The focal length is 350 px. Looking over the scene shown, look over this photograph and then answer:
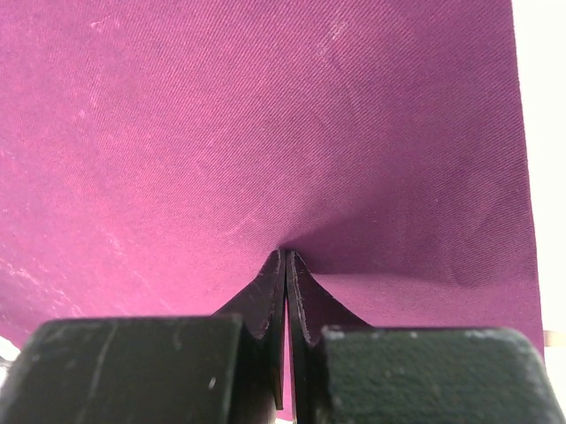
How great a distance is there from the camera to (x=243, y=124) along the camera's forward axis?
109 millimetres

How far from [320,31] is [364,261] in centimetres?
8.2

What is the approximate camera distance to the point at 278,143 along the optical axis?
11.0 centimetres

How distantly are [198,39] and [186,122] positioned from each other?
0.094 ft

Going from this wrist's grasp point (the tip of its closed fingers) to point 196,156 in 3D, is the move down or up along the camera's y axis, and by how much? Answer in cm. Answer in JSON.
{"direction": "up", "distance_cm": 4.0}

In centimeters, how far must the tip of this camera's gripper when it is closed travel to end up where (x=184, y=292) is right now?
8.3

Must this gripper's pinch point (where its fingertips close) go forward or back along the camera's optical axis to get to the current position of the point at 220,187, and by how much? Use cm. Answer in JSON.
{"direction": "back", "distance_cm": 1.8}

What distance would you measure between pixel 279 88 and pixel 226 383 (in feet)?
0.272

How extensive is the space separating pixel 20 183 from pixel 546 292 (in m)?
0.239

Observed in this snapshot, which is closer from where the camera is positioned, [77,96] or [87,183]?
[77,96]

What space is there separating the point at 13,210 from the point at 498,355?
25.3 centimetres

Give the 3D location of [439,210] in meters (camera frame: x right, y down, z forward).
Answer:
(0.046, -0.002, 0.107)

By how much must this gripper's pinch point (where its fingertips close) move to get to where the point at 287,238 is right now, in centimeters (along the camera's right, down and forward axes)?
(0.0, -0.9, -1.1)

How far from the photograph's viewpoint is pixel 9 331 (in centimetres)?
43.9

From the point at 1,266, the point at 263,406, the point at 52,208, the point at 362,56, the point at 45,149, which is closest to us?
the point at 263,406

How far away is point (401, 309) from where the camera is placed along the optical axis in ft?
0.473

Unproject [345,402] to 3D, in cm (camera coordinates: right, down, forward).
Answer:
(0.5, 1.6, 3.0)

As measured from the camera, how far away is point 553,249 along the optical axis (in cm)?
10.2

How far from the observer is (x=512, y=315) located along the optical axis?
12.5 cm

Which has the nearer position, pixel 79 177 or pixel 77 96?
pixel 77 96

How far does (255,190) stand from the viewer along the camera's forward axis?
0.127m

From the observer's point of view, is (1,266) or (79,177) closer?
(79,177)

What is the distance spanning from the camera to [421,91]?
3.37 inches

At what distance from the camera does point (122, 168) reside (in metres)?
0.143

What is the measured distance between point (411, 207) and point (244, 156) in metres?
0.057

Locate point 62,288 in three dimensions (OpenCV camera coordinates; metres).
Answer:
(-0.176, 0.055, 0.265)

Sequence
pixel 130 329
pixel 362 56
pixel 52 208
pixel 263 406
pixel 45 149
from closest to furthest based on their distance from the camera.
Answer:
pixel 130 329 → pixel 263 406 → pixel 362 56 → pixel 45 149 → pixel 52 208
